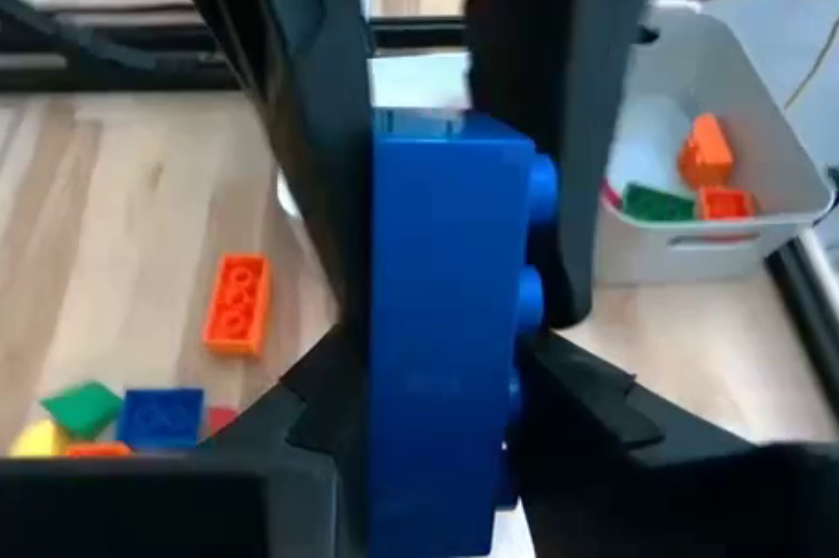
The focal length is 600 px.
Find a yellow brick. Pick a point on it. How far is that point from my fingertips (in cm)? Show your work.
Where the fingertips would meet: pixel (438, 333), depth ≈ 10.9 cm
Yellow brick: pixel (39, 441), depth ≈ 32.3 cm
Ahead = object depth - fingertip depth = 32.3 - 10.9 = 21.4 cm
Right of the fingertips ≈ -19.7 cm
Down from the fingertips ≈ 9.6 cm
Total distance = sqrt(ahead^2 + right^2 + down^2) = sqrt(21.4^2 + (-19.7)^2 + 9.6^2) = 30.6 cm
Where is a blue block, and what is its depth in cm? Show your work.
Location: (158, 426)
Edges: (120, 419), (201, 419)
Apparent size = 201 - 120 = 81 px
Physical size ≈ 4.5 cm
Distance from the camera = focal length * physical size / apparent size = 600 * 4.5 / 81 = 33.3 cm
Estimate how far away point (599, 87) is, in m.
0.093
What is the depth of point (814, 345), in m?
0.376
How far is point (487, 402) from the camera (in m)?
0.084
